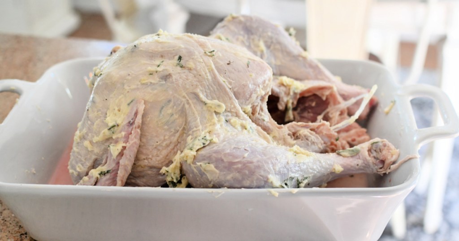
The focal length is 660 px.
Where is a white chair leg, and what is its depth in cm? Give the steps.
Pixel: (438, 184)
Edges: (430, 233), (444, 139)
Size in the image = √((444 − 430)² + (233 − 139)²) = 95 px
Physical size ≈ 22.6 cm
Distance = focal length × physical size / size in the image = 660 × 22.6 / 95 = 157.0 cm
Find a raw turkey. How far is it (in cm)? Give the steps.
Pixel: (202, 123)
Edges: (87, 105), (397, 157)
Size in the image = √((397 − 87)² + (157 − 105)²) = 314 px
Physical size ≈ 39.4 cm
Distance = focal length × physical size / size in the image = 660 × 39.4 / 314 = 82.8 cm
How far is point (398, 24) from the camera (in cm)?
172.3
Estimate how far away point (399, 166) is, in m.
0.821
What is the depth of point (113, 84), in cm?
82.1
